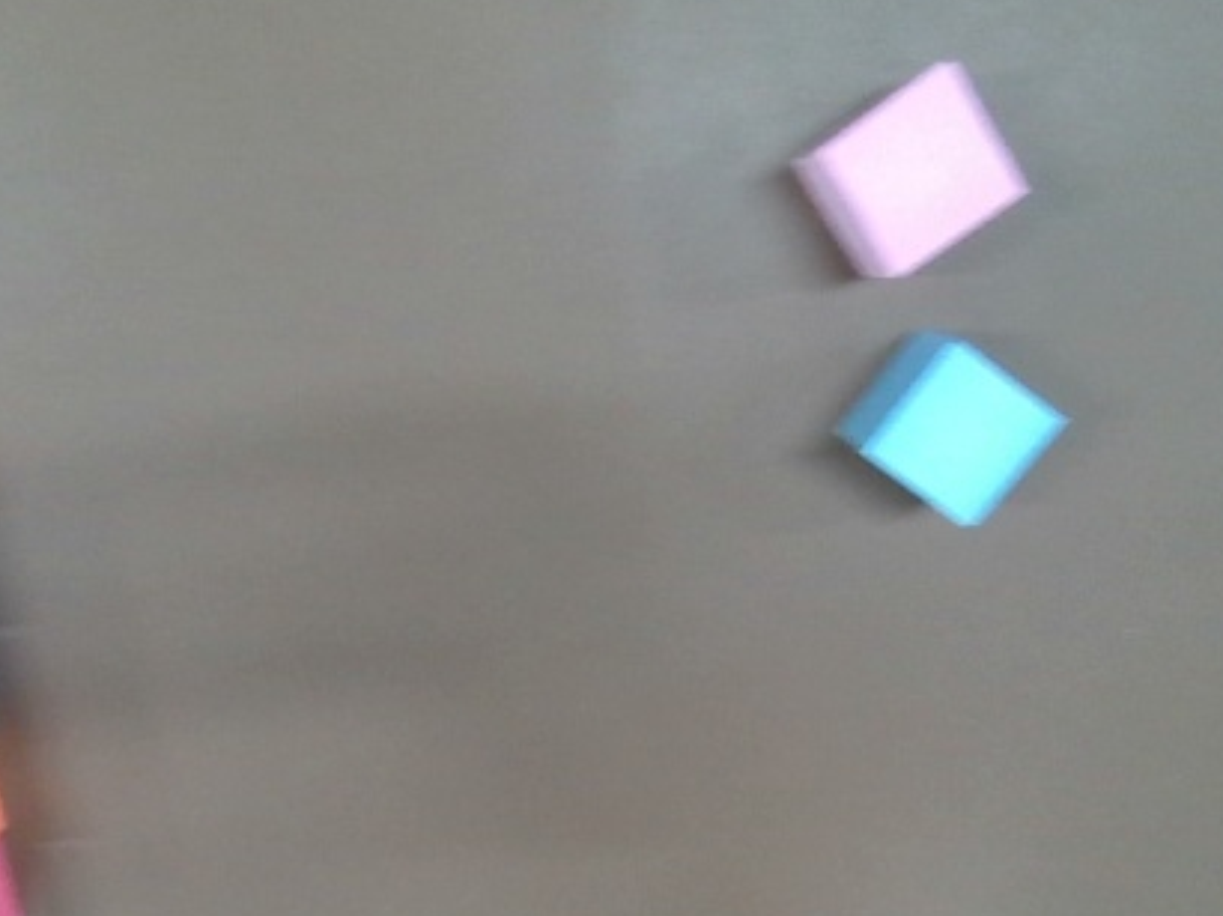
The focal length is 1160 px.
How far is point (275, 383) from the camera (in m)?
0.57
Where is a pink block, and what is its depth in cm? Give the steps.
Pixel: (917, 174)
Opposite edges: (871, 111), (957, 240)
Size in the image = sqrt((957 - 871)^2 + (240 - 111)^2) = 155 px
True size: about 6.3 cm
Depth = focal length * true size / size in the image = 1160 * 6.3 / 155 = 47.1 cm
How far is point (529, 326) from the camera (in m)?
0.55
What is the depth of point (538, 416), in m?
0.57
